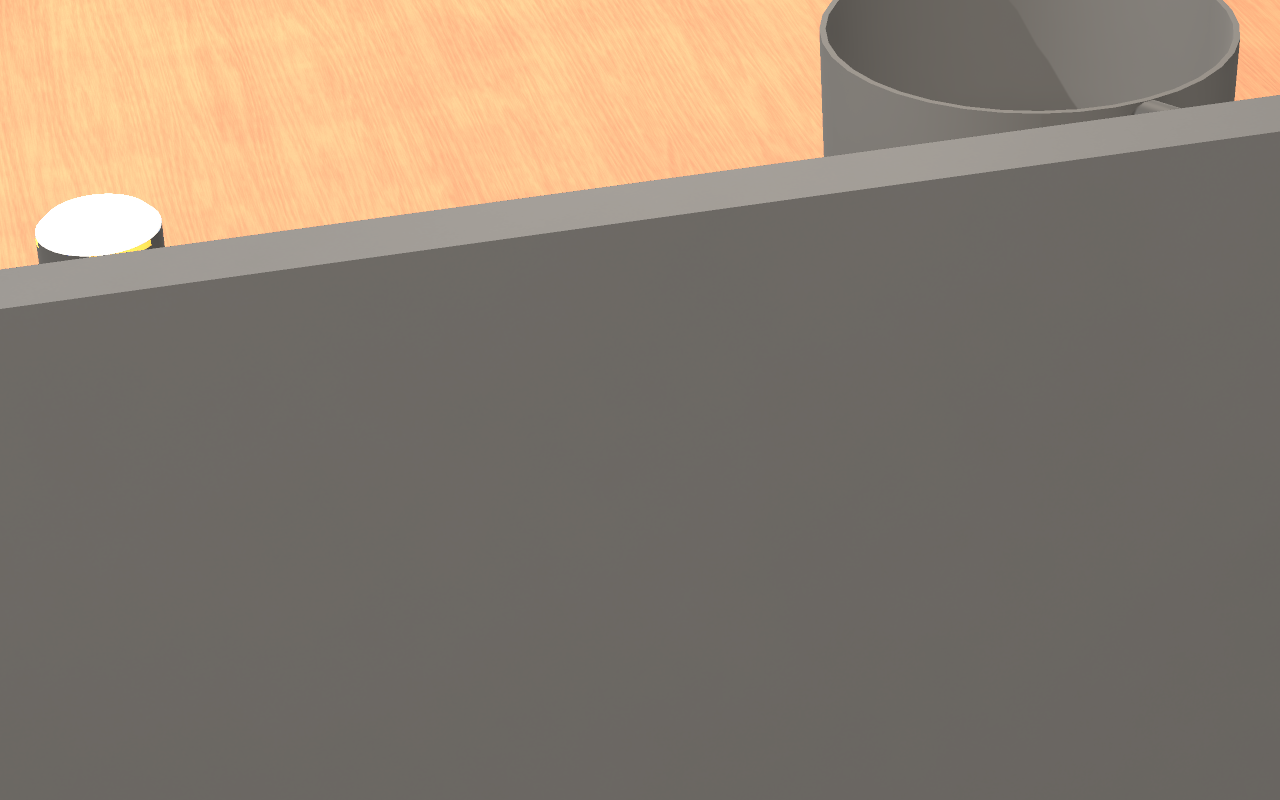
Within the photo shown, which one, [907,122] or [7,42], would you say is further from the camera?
[7,42]

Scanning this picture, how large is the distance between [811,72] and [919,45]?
0.15m

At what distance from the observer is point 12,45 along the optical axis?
1.87 meters

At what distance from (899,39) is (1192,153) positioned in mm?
860

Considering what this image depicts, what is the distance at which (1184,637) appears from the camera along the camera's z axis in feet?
2.83

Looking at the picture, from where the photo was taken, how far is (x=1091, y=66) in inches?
65.27

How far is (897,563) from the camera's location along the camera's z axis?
2.720ft

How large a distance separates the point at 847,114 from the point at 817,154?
17.7 cm

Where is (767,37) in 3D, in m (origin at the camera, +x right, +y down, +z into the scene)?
(0.072, -0.206, 1.843)

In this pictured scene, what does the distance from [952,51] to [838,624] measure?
86.7cm

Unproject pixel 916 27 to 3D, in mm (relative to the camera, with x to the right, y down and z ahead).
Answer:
(140, -189, 1646)

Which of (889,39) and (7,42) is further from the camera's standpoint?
(7,42)

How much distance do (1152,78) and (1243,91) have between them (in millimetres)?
138

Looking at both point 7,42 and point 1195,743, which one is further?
point 7,42

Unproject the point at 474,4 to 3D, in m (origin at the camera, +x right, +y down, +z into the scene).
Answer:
(-0.097, -0.231, 1.900)

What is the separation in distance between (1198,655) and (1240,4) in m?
1.05

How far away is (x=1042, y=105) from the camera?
5.502 ft

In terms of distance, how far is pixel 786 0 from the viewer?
1.89 m

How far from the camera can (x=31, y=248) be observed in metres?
1.64

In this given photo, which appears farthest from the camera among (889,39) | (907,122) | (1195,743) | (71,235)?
(889,39)

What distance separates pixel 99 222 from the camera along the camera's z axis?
136.1 centimetres

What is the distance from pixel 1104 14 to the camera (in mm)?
1642

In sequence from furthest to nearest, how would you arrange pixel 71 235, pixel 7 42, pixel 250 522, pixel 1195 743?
pixel 7 42
pixel 71 235
pixel 1195 743
pixel 250 522
